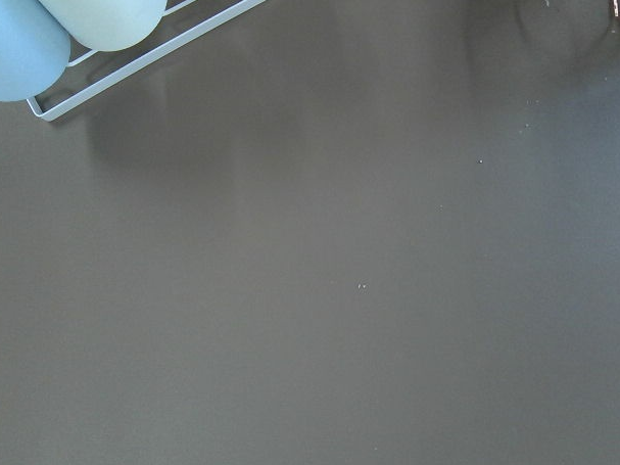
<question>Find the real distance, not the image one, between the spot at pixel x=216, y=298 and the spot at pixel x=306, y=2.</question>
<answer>around 26.0 centimeters</answer>
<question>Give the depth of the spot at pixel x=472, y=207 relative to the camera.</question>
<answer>around 38.9 centimeters</answer>
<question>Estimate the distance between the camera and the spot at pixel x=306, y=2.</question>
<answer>around 40.0 centimeters</answer>
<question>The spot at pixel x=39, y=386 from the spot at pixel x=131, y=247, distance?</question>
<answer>around 13.7 centimeters</answer>
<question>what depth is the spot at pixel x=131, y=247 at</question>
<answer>around 39.5 centimeters</answer>
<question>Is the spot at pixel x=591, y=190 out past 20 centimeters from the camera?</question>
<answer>yes</answer>
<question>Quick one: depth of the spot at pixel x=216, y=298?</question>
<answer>around 39.1 centimeters</answer>
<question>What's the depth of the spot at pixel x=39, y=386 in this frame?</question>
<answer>around 39.2 centimeters</answer>
